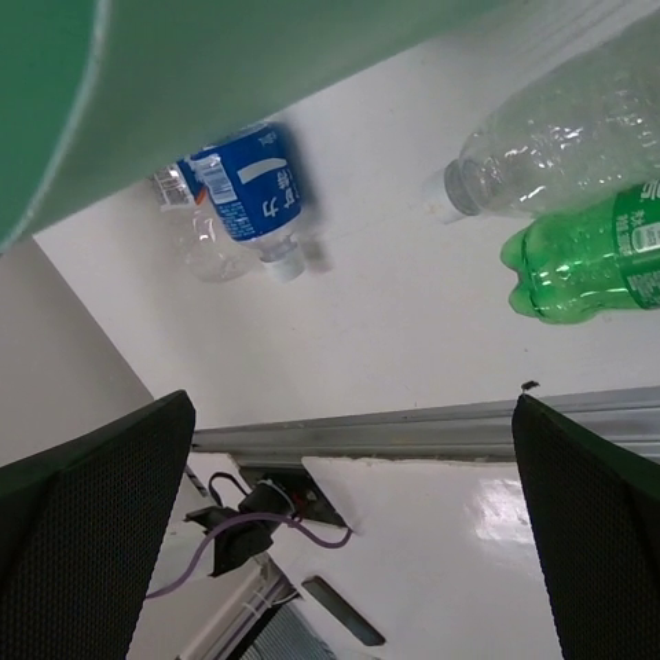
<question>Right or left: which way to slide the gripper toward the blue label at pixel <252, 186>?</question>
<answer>left</answer>
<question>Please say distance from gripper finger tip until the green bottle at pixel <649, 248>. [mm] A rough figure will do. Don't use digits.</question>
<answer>one hundred fifty-eight millimetres</answer>
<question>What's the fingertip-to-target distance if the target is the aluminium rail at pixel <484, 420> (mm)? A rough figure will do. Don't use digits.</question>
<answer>three hundred twenty millimetres</answer>
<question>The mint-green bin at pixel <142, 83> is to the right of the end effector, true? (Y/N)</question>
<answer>N</answer>
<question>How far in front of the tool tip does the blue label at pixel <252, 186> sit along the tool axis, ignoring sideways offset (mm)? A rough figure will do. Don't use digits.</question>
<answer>two hundred forty-two millimetres</answer>
